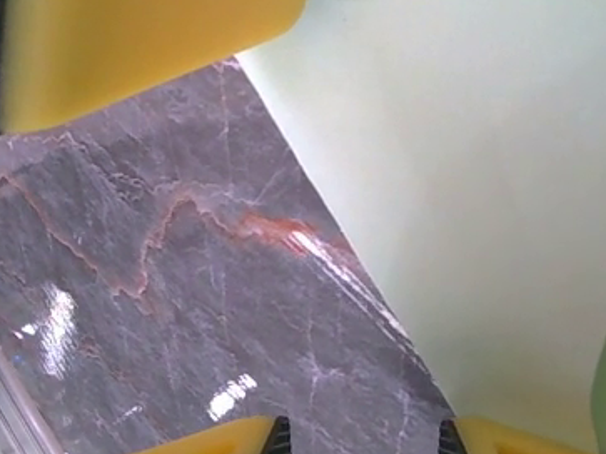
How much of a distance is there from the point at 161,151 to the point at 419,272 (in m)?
0.07

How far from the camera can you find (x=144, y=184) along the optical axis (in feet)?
0.49

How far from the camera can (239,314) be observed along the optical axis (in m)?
0.13

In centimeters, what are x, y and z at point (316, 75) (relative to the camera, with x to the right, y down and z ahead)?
(0.2, -2.2, 9.5)

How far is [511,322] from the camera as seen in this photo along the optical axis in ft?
0.27

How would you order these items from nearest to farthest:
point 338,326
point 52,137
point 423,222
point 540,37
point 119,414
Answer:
point 540,37 < point 423,222 < point 338,326 < point 52,137 < point 119,414

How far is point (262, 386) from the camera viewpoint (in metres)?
0.13

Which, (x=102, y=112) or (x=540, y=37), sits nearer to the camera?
(x=540, y=37)

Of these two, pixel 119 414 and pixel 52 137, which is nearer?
pixel 52 137

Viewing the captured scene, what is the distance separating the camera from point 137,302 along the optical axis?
6.72 inches

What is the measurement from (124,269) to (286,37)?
9.4cm

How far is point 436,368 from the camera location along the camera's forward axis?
9.4 centimetres

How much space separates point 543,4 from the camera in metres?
0.07

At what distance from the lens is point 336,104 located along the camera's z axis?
94 millimetres

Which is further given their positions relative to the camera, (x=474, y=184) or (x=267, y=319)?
(x=267, y=319)

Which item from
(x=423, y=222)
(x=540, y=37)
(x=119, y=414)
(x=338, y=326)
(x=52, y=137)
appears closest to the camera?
(x=540, y=37)

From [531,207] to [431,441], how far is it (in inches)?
1.73

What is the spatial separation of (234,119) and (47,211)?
11.1cm

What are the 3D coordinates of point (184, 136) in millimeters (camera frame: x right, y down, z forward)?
(-23, -18, 130)

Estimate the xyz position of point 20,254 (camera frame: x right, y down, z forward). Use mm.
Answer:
(-99, 9, 240)

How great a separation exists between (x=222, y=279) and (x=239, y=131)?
34 mm

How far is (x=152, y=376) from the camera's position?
0.18 meters
